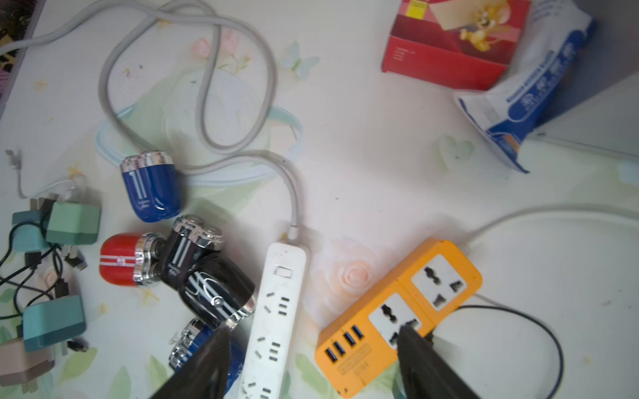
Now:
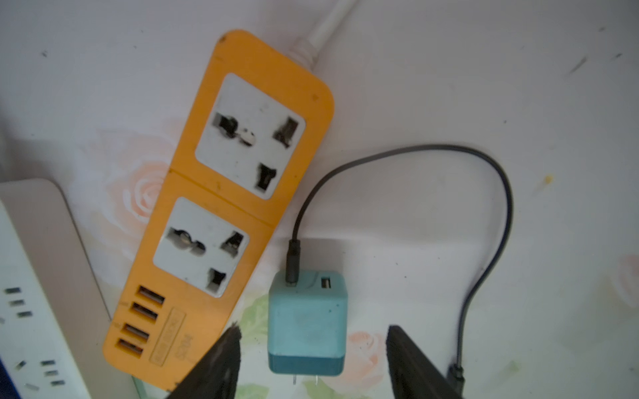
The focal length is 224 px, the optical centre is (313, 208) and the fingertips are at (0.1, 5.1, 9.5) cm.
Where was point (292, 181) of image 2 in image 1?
[451, 307]
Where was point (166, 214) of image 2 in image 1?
[385, 297]
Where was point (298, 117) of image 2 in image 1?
[464, 282]
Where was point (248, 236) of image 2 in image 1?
[421, 324]
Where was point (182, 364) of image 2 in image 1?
[355, 379]
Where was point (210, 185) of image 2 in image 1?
[412, 293]
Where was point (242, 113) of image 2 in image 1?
[439, 270]
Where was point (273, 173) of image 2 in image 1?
[443, 300]
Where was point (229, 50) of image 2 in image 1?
[443, 246]
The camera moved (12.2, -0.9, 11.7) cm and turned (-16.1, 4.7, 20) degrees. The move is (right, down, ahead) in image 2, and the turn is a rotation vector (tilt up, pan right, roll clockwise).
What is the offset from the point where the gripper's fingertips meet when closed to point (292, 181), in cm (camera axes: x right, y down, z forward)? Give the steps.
In image 1: (451, 307)
Lens distortion: small
Corrected for the turn = (451, 307) rotated by (16.1, -4.7, -20) degrees = (434, 193)
Disparity in x = 434 − 292 = 142 px
Pixels from centre = 434 − 313 = 121 px
Depth = (focal length × move right − pixels from centre × move ahead) / disparity = (224 × 12.2 − 121 × 11.7) / 142 = (2732.8 − 1415.7) / 142 = 1317.1 / 142 = 9.3 cm
Right of the camera = (x − centre x) × depth / focal length = (292 − 313) × 9.3 / 224 = -0.9 cm
Down from the camera = (y − centre y) × depth / focal length = (181 − 208) × 9.3 / 224 = -1.1 cm
From the fingertips = (right, down, depth) − fingertips = (-0.9, -1.1, 9.3) − (0.1, 5.1, 9.5) = (-1.0, -6.2, -0.2) cm
Would the fingertips close on that exact spot? no
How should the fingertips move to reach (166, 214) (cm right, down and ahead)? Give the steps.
In image 1: (385, 297)
Lens distortion: small
Corrected for the turn = (385, 297) rotated by (16.1, -4.7, -20) degrees = (376, 206)
Disparity in x = 376 − 166 = 210 px
Pixels from centre = 376 − 313 = 63 px
Depth = (focal length × move right − pixels from centre × move ahead) / disparity = (224 × 12.2 − 63 × 11.7) / 210 = (2732.8 − 737.1) / 210 = 1995.7 / 210 = 9.5 cm
Right of the camera = (x − centre x) × depth / focal length = (166 − 313) × 9.5 / 224 = -6.2 cm
Down from the camera = (y − centre y) × depth / focal length = (214 − 208) × 9.5 / 224 = 0.3 cm
From the fingertips = (right, down, depth) − fingertips = (-6.2, 0.3, 9.5) − (0.1, 5.1, 9.5) = (-6.3, -4.8, 0.0) cm
Would the fingertips close on that exact spot? no
